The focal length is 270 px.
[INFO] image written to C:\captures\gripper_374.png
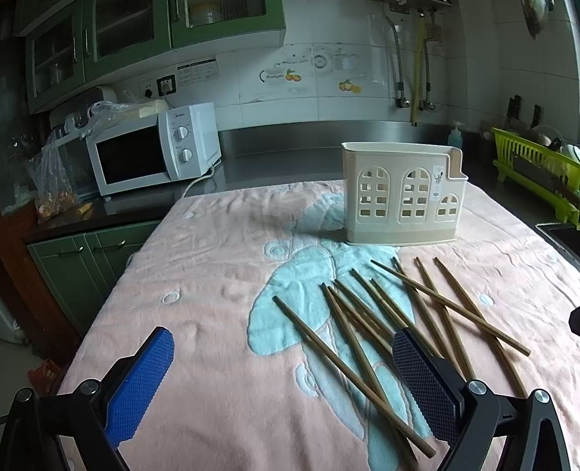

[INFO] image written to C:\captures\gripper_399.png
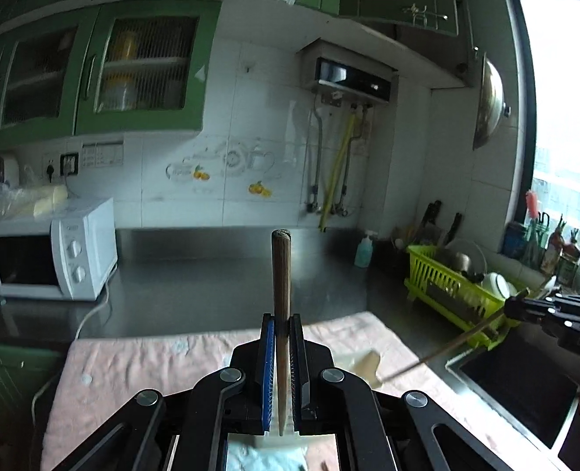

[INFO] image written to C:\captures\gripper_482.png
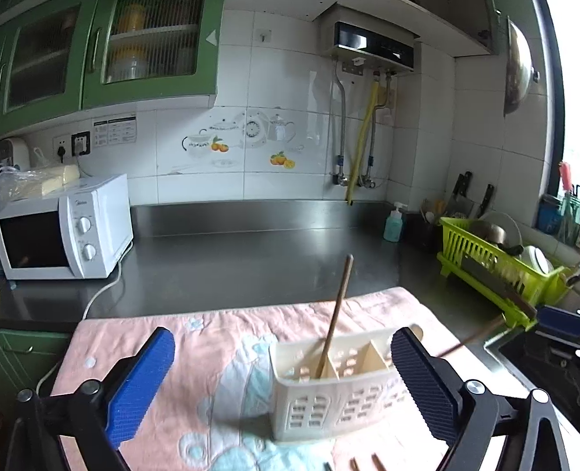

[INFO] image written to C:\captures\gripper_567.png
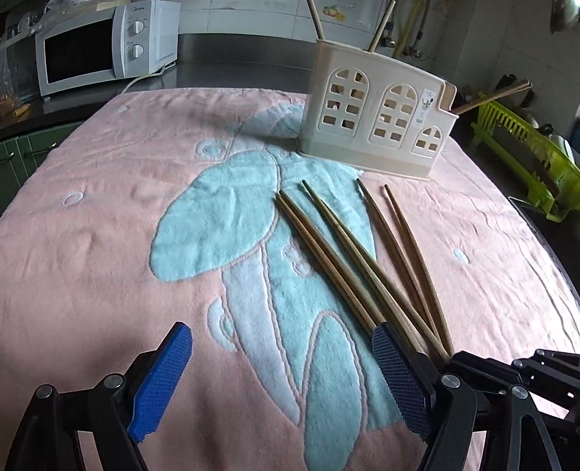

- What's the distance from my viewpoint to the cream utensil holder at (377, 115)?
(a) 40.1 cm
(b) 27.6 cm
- b
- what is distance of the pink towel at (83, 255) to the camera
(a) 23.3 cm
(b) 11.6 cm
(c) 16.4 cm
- c
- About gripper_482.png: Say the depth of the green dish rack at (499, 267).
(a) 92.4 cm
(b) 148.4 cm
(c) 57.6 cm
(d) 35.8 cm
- c
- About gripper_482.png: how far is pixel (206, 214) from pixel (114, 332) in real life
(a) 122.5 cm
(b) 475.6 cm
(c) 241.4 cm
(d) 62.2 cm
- d
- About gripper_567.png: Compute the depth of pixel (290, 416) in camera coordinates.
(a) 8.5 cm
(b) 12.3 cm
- b
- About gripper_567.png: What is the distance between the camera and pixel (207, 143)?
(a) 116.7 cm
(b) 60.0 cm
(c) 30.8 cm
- c
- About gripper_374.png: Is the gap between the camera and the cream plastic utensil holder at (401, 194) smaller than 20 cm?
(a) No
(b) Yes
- a
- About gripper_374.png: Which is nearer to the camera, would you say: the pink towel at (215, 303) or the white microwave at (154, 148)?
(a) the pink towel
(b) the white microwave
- a
